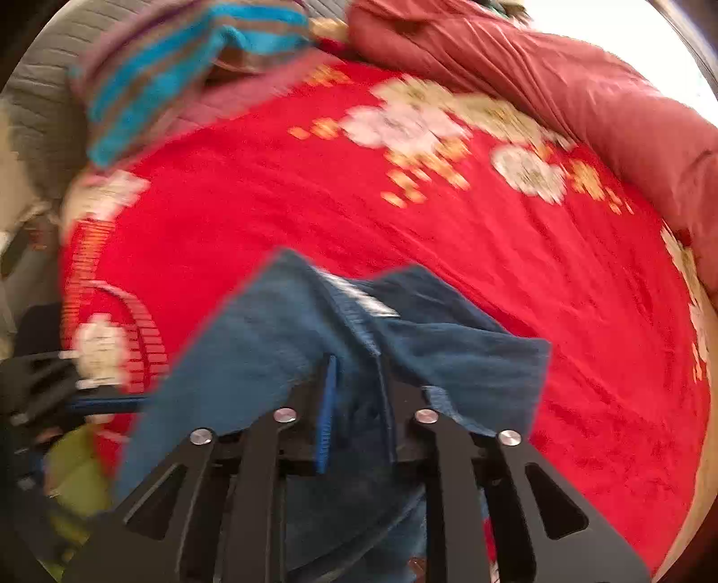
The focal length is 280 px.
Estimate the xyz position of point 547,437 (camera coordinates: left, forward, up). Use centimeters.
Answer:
(-11.8, 12.3, -8.8)

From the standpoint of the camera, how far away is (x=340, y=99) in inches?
14.70

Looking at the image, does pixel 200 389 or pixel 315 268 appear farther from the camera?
pixel 315 268

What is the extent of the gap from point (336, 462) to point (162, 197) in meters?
0.333

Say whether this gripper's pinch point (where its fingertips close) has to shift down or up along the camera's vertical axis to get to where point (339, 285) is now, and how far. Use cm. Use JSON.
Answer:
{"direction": "up", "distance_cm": 4.1}

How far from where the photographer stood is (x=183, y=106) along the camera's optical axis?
0.362 metres

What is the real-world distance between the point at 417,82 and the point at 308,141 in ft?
1.009

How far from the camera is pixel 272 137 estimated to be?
30.7cm

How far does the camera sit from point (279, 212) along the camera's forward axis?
0.224 meters

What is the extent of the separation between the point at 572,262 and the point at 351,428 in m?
0.240

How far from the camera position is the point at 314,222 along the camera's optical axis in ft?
0.706

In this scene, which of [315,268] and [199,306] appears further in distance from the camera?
[199,306]

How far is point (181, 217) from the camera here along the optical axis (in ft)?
0.760

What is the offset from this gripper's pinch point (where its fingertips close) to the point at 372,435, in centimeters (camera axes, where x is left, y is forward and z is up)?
(-0.5, -3.5, -1.6)

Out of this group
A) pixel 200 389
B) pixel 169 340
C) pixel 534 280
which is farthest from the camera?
pixel 534 280

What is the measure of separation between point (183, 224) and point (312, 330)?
0.658 ft

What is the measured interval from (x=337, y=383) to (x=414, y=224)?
149 mm

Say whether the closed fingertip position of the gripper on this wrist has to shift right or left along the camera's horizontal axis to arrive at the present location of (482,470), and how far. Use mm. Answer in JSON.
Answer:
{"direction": "right", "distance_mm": 36}

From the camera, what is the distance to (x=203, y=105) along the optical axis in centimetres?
40.5

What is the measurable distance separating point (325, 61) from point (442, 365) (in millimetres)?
712

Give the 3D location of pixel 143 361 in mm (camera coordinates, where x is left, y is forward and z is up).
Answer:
(153, 151, -47)

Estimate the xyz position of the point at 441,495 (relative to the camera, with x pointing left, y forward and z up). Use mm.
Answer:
(-19, 48, -45)

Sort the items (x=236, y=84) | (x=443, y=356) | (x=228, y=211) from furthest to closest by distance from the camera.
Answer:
(x=236, y=84), (x=228, y=211), (x=443, y=356)

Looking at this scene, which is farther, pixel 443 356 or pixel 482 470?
pixel 443 356

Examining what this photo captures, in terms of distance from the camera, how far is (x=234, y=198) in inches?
9.50

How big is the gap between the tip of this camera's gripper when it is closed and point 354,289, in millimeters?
42

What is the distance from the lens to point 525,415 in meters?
0.115
